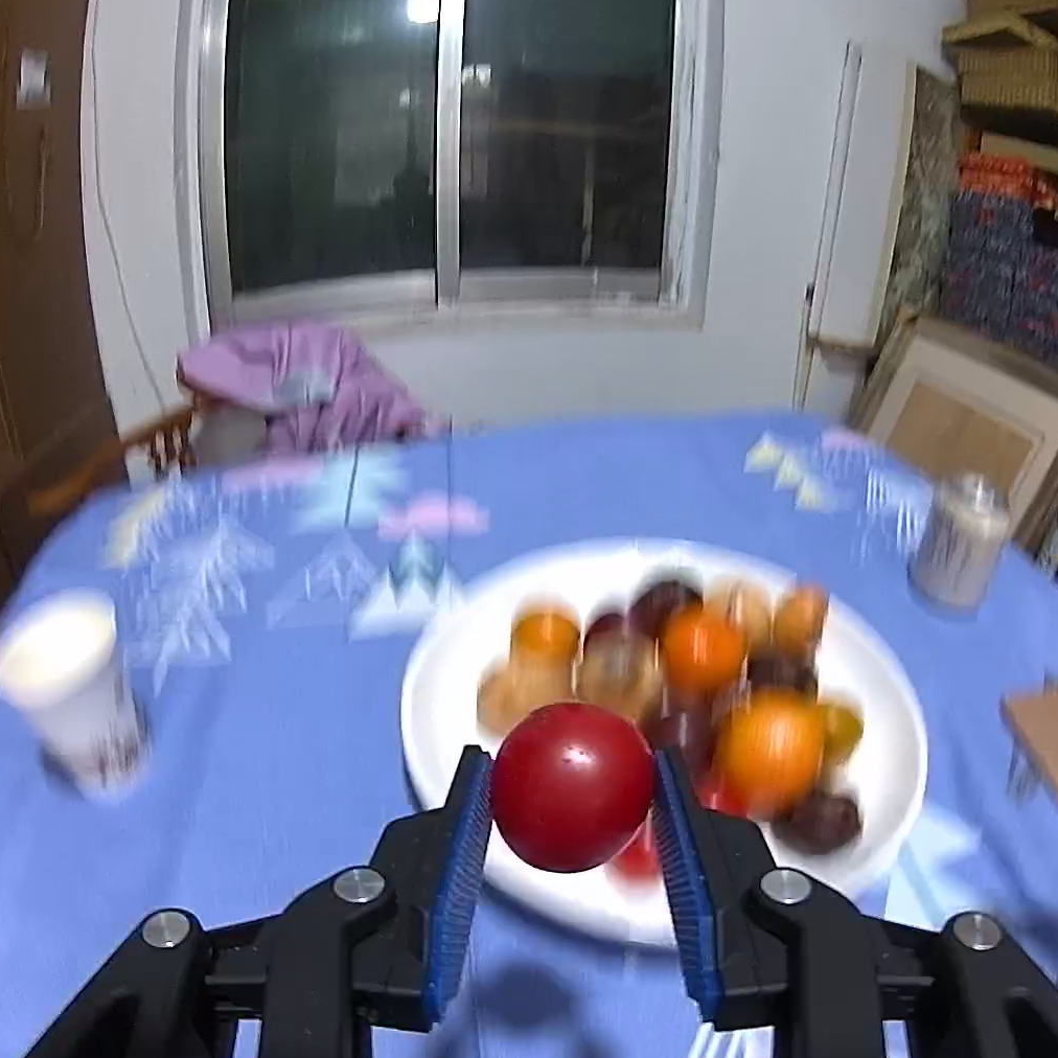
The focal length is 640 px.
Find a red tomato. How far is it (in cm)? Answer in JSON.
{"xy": [576, 769], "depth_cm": 10.9}
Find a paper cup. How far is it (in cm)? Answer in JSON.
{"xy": [59, 670], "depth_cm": 23.9}
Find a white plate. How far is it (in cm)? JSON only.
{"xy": [588, 576], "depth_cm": 39.4}
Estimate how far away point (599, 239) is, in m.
1.36
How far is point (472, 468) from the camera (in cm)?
56.6
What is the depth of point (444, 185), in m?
1.19
